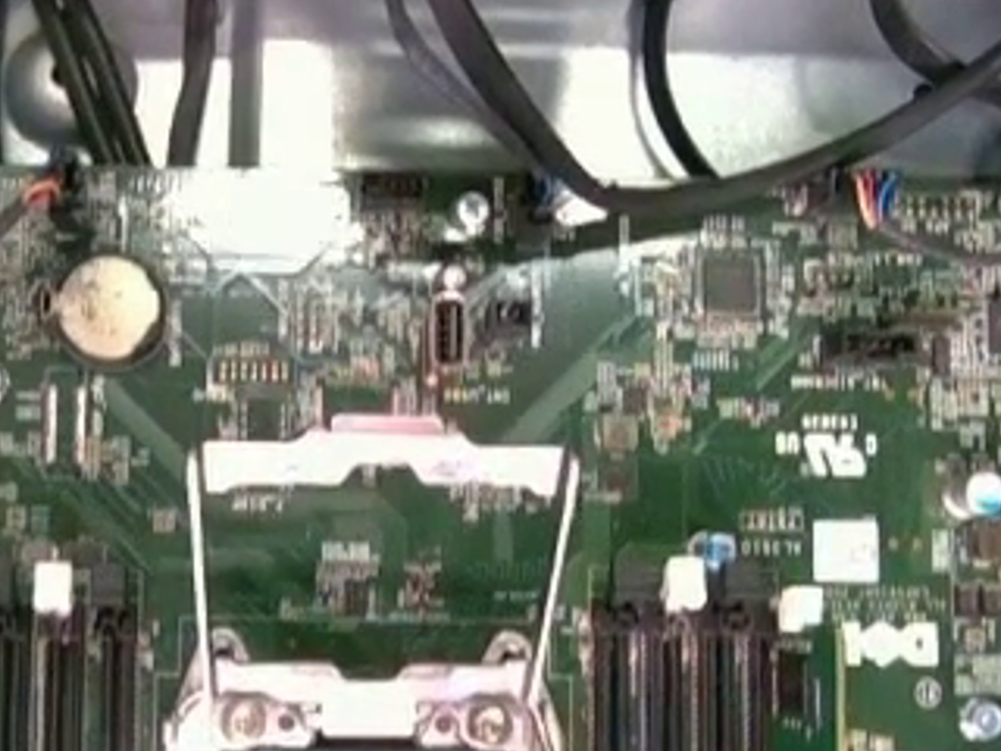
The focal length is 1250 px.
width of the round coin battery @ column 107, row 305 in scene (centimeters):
2.3
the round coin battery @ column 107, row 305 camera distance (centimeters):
23.8
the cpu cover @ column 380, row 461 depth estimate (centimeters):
24.2
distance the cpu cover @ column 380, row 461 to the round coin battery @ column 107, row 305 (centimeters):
6.0
